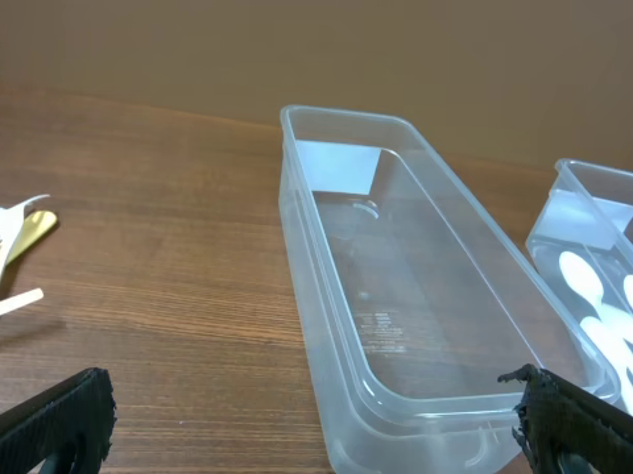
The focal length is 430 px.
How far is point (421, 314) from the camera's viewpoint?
35.2 cm

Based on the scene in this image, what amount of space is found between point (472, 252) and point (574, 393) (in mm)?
249

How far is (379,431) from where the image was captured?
187mm

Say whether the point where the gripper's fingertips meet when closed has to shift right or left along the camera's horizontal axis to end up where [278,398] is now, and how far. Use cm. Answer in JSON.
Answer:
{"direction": "left", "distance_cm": 2.3}

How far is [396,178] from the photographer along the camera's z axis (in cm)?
44.2

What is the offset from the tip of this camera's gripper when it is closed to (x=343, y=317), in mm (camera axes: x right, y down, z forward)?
(13, 4, 106)

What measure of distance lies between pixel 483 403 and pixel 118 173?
1.302 ft

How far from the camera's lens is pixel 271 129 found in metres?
0.59

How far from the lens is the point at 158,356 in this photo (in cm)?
27.7

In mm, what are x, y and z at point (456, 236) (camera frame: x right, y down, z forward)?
(112, 0, 339)

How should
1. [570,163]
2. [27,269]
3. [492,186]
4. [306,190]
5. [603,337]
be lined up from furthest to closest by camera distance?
[492,186] > [570,163] > [603,337] > [27,269] > [306,190]

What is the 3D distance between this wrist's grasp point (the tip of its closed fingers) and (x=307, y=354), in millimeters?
207

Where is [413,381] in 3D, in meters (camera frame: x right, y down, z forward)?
(0.068, 0.101, 0.297)

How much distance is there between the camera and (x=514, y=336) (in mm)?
271

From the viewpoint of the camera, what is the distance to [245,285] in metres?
0.34

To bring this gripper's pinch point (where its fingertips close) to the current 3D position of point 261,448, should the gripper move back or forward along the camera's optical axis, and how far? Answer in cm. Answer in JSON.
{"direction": "forward", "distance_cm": 14.7}

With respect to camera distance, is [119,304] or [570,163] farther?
[570,163]

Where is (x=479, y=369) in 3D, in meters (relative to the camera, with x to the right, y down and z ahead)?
(0.121, 0.099, 0.315)

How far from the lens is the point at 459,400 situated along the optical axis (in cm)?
18.5

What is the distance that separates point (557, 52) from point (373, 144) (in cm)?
31.2

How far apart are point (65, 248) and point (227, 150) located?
0.759ft

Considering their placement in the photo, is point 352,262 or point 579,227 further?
point 579,227

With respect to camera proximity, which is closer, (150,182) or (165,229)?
(165,229)

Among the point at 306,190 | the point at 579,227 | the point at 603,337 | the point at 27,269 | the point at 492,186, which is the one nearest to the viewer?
the point at 306,190

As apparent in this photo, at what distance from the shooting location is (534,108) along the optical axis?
0.59 metres

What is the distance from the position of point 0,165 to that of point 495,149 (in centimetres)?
61.6

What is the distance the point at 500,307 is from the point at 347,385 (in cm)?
14.7
